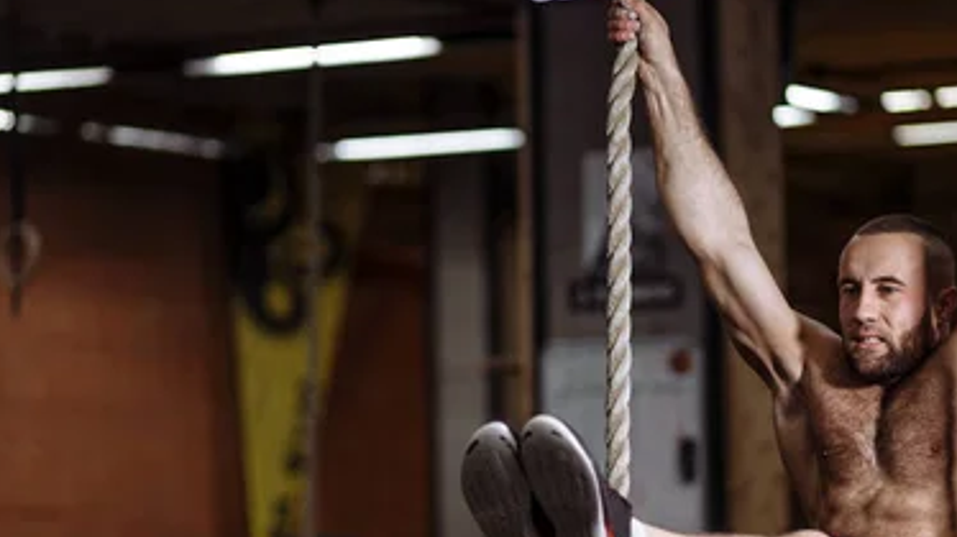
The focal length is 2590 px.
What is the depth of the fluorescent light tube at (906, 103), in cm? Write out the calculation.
Edge pixels: (880, 102), (932, 100)
Actual size ≈ 25.3 cm
Apparent size = √((932 - 880)² + (102 - 100)²) = 52 px
Depth = focal length · actual size / apparent size = 2590 · 25.3 / 52 = 1260.1 cm
